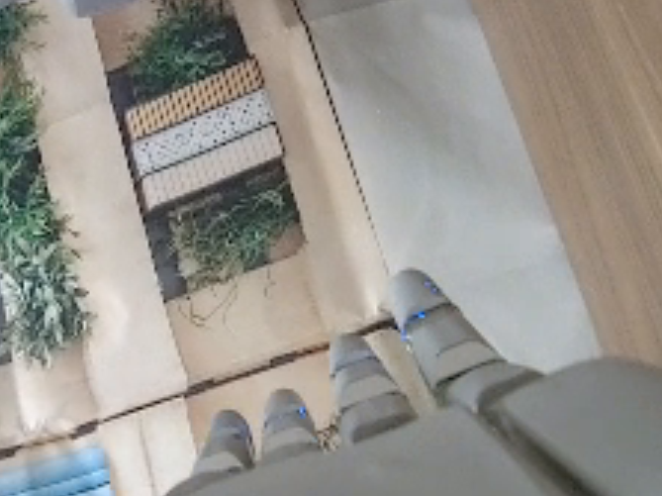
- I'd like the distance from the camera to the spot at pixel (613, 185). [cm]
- Around 42.7cm
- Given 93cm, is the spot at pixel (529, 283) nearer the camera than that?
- Yep
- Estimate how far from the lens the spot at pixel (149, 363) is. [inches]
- Around 20.8in
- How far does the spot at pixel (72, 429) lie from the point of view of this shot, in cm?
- Around 52.7cm
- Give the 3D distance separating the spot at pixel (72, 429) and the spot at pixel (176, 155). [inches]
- Around 9.3in
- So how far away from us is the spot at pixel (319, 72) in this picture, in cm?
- Around 57.6cm
